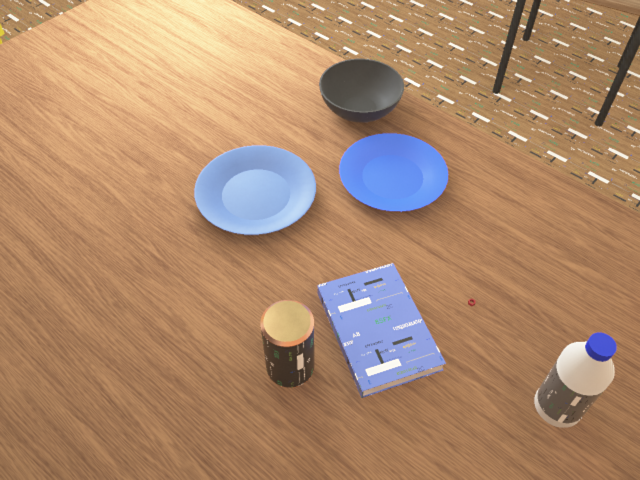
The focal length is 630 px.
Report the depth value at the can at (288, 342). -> 75.1 centimeters
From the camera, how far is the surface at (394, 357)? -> 85.0 centimeters
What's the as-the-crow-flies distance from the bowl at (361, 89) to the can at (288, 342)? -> 63.9 centimeters
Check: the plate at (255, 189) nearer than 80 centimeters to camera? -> no
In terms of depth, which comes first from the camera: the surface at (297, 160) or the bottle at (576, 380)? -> the bottle at (576, 380)
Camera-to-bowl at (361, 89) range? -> 122.3 centimeters
